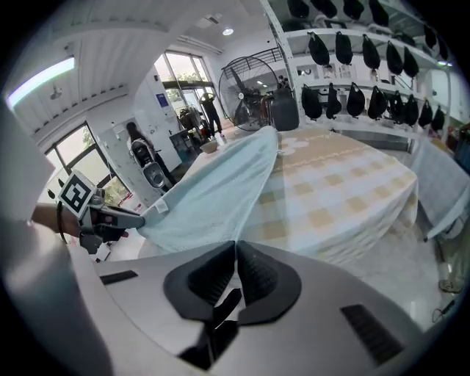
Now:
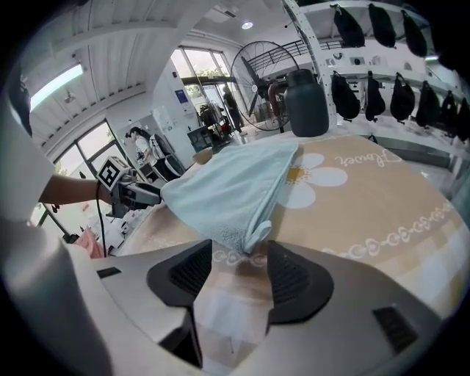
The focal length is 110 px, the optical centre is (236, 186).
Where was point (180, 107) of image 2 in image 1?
[161, 111]
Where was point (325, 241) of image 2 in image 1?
[303, 158]
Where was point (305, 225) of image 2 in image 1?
[294, 156]
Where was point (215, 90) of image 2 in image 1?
[194, 95]
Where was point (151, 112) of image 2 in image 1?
[134, 115]
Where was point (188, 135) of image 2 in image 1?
[170, 138]
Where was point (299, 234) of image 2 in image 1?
[292, 159]
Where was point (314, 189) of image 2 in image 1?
[294, 148]
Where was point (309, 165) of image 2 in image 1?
[289, 142]
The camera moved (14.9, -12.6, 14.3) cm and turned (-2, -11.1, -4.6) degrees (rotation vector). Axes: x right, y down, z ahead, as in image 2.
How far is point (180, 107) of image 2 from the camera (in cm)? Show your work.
Match in image 1: (161, 111)
Lens distortion: too large to triangulate
Estimated depth ≈ 269.7 cm
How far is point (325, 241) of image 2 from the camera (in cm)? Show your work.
Match in image 1: (303, 158)
Lens distortion: too large to triangulate
Estimated depth ≈ 8.8 cm
